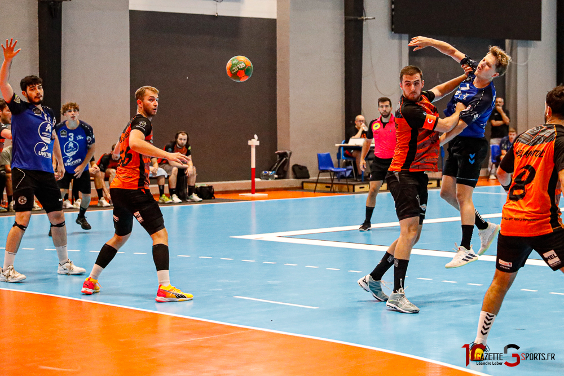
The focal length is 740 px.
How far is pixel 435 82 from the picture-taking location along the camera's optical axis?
23.2 m

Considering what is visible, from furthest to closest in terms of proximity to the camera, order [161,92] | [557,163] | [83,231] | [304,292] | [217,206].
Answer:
[161,92], [217,206], [83,231], [304,292], [557,163]

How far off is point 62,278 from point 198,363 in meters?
3.40

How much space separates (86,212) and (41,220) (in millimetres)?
1176

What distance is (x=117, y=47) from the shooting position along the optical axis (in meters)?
17.5

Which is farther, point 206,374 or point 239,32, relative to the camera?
point 239,32

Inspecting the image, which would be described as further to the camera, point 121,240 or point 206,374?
point 121,240

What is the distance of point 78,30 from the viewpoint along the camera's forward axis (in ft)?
55.6

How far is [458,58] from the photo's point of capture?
7316 mm

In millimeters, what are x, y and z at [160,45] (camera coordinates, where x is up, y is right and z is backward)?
(3588, -3068, -18672)

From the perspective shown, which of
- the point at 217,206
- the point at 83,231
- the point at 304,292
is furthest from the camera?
the point at 217,206

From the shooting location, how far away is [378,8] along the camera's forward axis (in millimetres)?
21266

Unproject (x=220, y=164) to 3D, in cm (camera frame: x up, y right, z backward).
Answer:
(63, -165, -1978)

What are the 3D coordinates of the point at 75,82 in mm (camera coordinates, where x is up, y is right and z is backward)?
(2432, -4729, -16969)

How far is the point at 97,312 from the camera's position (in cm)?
605

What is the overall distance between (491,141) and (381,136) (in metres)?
12.8

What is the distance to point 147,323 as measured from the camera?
18.6ft

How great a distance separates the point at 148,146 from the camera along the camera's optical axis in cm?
634

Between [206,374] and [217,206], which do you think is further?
[217,206]

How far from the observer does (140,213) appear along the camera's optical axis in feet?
21.6

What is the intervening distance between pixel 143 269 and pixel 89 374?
12.0ft

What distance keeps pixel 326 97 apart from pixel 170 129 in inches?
185

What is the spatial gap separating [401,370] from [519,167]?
141 centimetres
